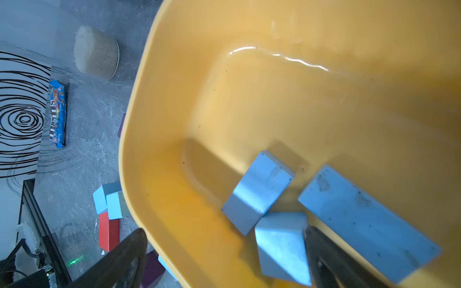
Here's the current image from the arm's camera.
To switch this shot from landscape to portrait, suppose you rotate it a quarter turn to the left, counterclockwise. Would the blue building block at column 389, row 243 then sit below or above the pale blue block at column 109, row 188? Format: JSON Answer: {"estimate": "above"}
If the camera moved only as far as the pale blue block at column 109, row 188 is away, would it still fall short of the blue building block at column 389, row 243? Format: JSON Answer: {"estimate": "no"}
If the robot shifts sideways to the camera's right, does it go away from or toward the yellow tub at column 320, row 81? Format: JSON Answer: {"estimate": "toward"}
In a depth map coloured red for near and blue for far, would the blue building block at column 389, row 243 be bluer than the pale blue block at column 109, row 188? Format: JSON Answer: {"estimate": "no"}
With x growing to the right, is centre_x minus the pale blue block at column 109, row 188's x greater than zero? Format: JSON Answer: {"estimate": "yes"}
